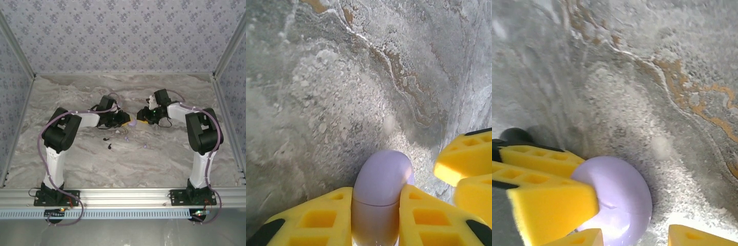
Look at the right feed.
- Would the gripper still be short of the charging case near (620, 197) after advancing 5.1 centimetres in the direction it points?
- no
